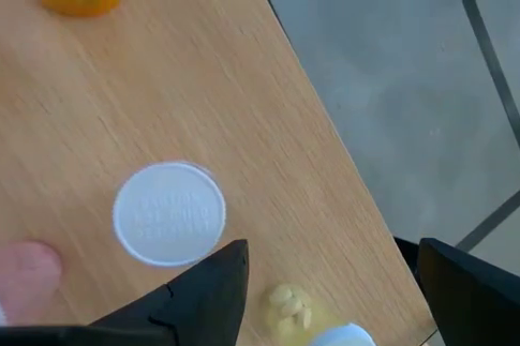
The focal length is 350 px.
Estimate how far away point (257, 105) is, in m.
0.15
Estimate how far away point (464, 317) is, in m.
0.08
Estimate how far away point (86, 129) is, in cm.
12.9
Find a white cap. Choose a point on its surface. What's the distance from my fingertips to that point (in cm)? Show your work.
Where the fingertips would meet: at (340, 254), depth ≈ 10.9 cm
White cap: at (168, 207), depth ≈ 8.5 cm
Forward = object depth − fingertip depth = 8.5 − 10.9 = -2.4 cm
Right of the fingertips ≈ -4.4 cm
Down from the fingertips ≈ -1.6 cm
Total distance = √(forward² + right² + down²) = √((-2.4)² + (-4.4)² + (-1.6)²) = 5.3 cm
